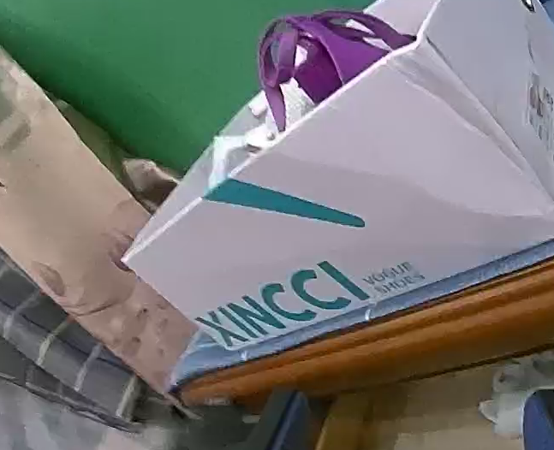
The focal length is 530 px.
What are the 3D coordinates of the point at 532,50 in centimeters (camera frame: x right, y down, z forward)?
(14.4, -10.6, 27.1)

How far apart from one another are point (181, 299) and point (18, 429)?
105.8 cm

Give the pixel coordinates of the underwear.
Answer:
(543, 381)

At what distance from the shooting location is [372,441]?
0.535 m

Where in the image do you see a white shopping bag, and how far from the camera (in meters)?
(389, 180), 0.229 meters

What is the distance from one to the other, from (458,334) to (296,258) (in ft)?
0.324

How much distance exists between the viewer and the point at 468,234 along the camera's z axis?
233mm

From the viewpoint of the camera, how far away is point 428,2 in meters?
0.375

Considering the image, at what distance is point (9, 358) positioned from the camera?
1134 mm

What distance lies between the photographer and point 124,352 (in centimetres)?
93.5

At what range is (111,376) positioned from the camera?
1.102 metres

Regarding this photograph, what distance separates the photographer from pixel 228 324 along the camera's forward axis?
389 mm

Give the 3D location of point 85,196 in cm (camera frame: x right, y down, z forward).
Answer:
(-35.5, -5.5, 92.1)

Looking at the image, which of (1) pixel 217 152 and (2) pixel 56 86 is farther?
(2) pixel 56 86

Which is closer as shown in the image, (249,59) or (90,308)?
(249,59)

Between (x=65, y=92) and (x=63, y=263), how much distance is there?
345mm

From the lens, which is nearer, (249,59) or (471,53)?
(471,53)

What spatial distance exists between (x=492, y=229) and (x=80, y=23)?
839 millimetres

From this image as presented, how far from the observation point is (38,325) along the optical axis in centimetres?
112.9
